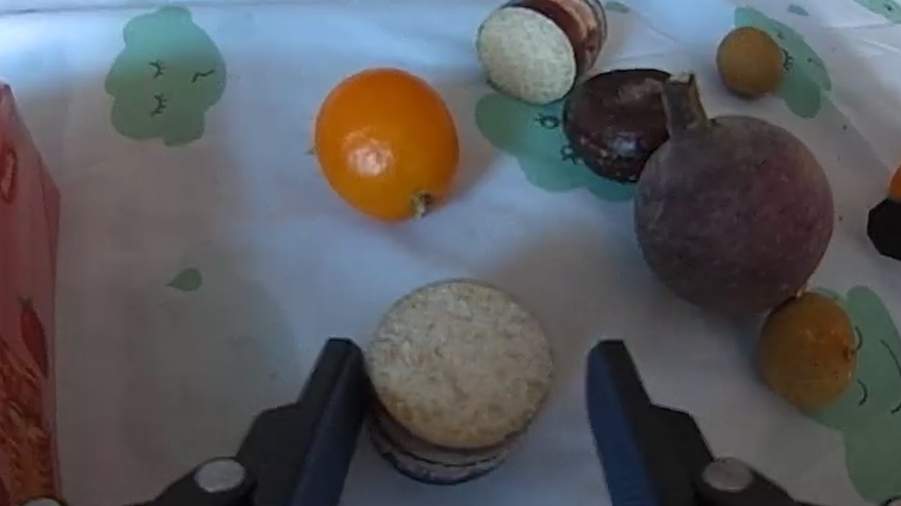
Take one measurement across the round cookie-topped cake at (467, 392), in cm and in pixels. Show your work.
True span ≈ 3.2 cm
Edge pixels: (379, 325), (522, 434)
Apparent span = √((522 - 379)² + (434 - 325)²) = 180 px
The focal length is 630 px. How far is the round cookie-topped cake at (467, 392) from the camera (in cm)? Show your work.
Depth = focal length · true span / apparent span = 630 · 3.2 / 180 = 11.2 cm
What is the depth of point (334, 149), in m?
0.146
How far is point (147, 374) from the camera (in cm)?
12.4
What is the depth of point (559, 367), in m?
0.138
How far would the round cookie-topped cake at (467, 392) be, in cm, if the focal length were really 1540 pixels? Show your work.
Depth = focal length · true span / apparent span = 1540 · 3.2 / 180 = 27.4 cm
